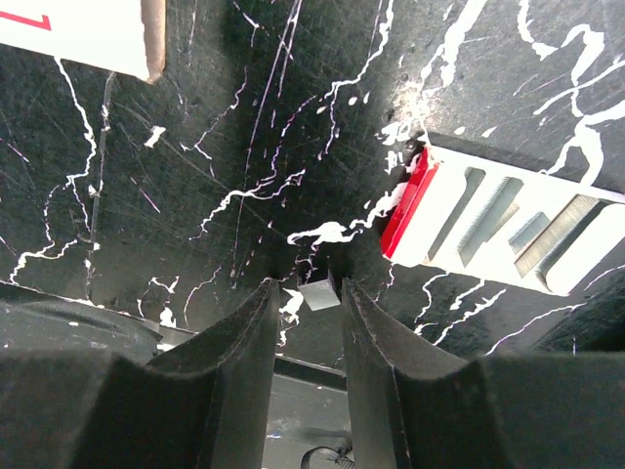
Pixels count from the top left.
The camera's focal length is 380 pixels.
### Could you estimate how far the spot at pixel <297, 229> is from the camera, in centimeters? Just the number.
13.2

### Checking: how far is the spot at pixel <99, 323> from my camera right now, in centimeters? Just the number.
17.8

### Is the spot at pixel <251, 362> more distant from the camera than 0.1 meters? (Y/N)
N

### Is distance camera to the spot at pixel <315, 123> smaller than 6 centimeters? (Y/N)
N

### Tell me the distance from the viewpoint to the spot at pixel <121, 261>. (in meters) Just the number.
0.145

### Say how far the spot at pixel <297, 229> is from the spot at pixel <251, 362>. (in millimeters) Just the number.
57

